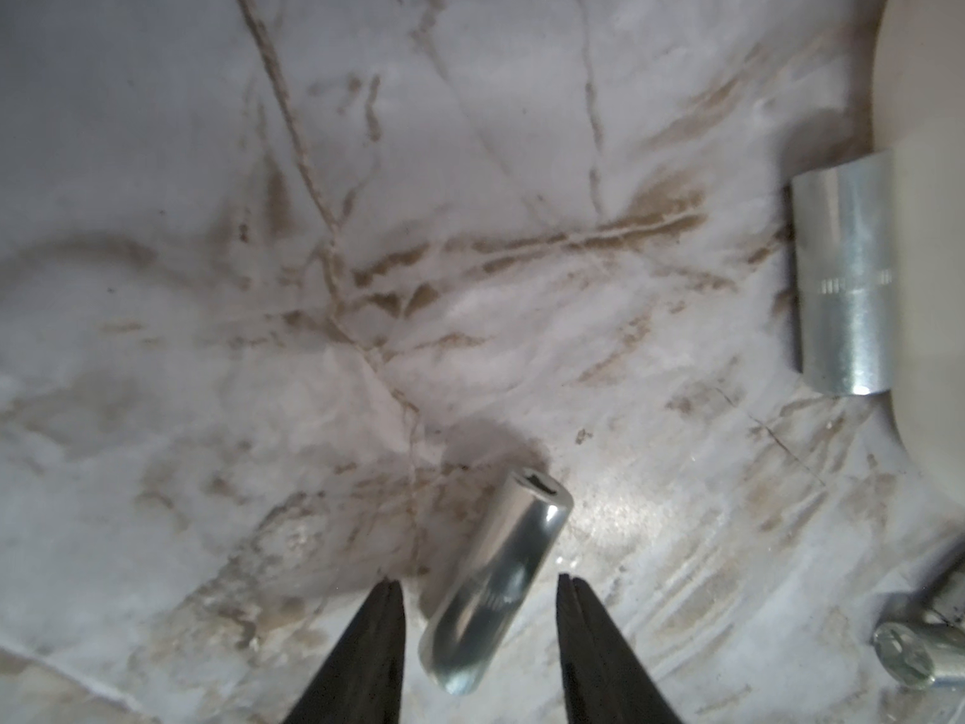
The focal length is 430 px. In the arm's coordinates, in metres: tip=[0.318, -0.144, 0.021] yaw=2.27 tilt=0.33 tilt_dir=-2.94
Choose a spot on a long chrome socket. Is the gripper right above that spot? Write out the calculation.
Long chrome socket: pixel (493, 575)
Going straight down, the gripper lands at: (483, 601)
Offset right in the picture ≈ 0.002 m
Offset up in the picture ≈ 0.007 m
Picture right, in the arm's axes = (cos(yaw), sin(yaw)) = (cos(2.27), sin(2.27)) = (-0.644, 0.765)
Picture up, in the arm's axes = (-sin(yaw), cos(yaw)) = (-0.765, -0.644)
Move = offset right × picture right + offset up × picture up = 0.002 × (-0.644, 0.765) + 0.007 × (-0.765, -0.644) = (-0.007, -0.003) m
Target = tip + move = (0.318, -0.144) + (-0.007, -0.003) = (0.311, -0.147) m
Length of the move = √((-0.007)² + (-0.003)²) = 0.008 m
Lined up (within 0.02 m)? 0.008 < 0.02, so yes
